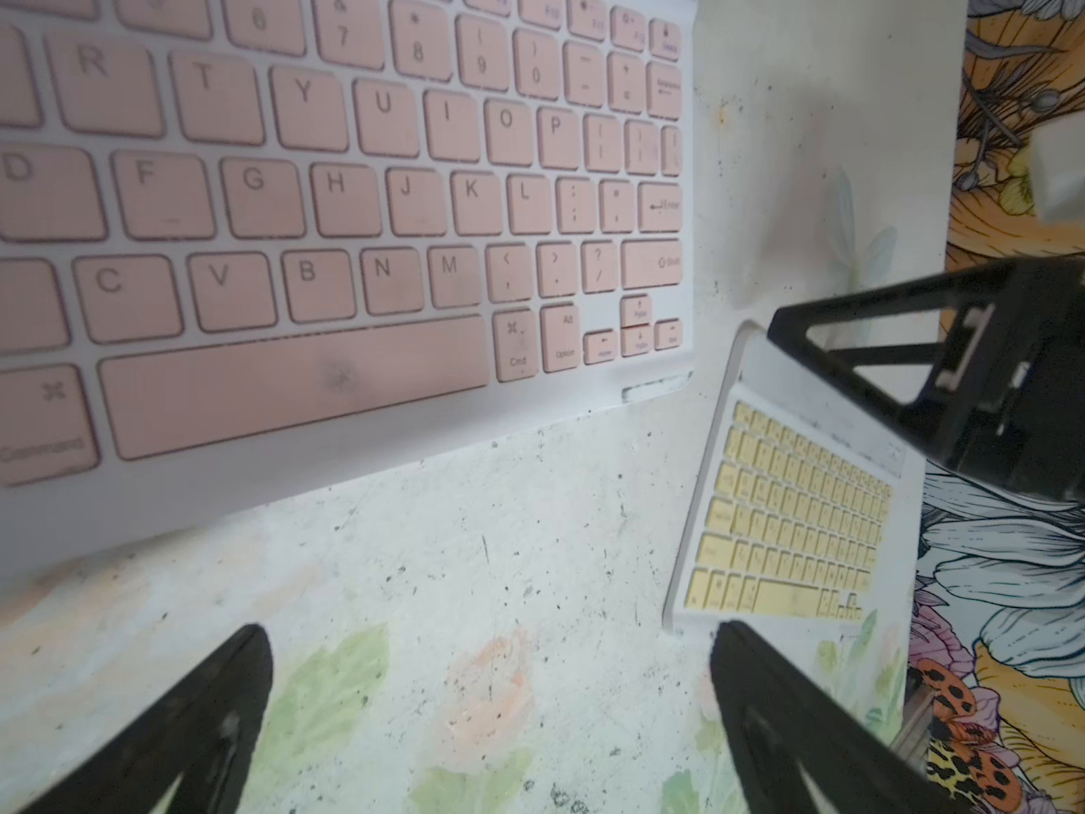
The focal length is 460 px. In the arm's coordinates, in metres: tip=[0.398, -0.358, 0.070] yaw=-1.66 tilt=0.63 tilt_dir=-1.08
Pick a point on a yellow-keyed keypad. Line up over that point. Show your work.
Yellow-keyed keypad: pixel (791, 513)
Going straight down, the gripper lands at: (402, 539)
Gap right in the image ≈ 0.247 m
Gap up in the image ≈ -0.045 m, after correcting for the viewing angle (in raw pixels, the point is above the landing spot)
Image right, in the arm's axes = (cos(yaw), sin(yaw)) = (cos(-1.66), sin(-1.66)) = (-0.089, -0.996)
Image up, in the arm's axes = (-sin(yaw), cos(yaw)) = (0.996, -0.089)
Move = gap right × image right + gap up × image up = 0.247 × (-0.089, -0.996) + (-0.045) × (0.996, -0.089) = (-0.067, -0.242) m
Goal = tip + move = (0.398, -0.358) + (-0.067, -0.242) = (0.331, -0.600) m
Length of the move = √((-0.067)² + (-0.242)²) = 0.251 m
Lined up to begin with (within 0.02 m)? 0.251 ≥ 0.02, so no
